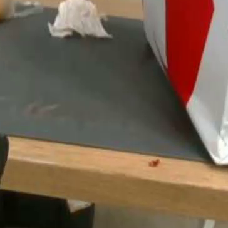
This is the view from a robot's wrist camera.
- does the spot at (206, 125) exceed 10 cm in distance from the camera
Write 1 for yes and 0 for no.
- 1
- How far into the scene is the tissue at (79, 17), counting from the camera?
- 52.1 cm
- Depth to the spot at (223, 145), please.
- 24.6 cm
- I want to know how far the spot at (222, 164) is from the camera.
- 25.6 cm
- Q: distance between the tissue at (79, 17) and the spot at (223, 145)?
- 34.1 cm
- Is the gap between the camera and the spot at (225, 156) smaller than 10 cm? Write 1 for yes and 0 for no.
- 0
